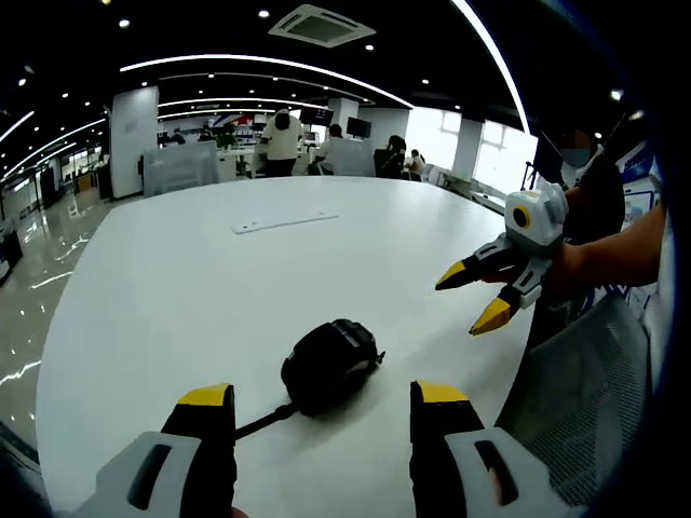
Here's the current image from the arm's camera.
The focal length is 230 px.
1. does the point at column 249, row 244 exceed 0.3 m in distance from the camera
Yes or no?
yes
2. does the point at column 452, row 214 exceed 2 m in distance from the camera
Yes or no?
no
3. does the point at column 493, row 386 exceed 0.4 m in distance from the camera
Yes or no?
no
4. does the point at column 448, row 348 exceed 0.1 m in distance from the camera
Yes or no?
yes
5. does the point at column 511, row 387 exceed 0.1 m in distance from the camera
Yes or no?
yes
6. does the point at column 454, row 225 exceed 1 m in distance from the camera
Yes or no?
no
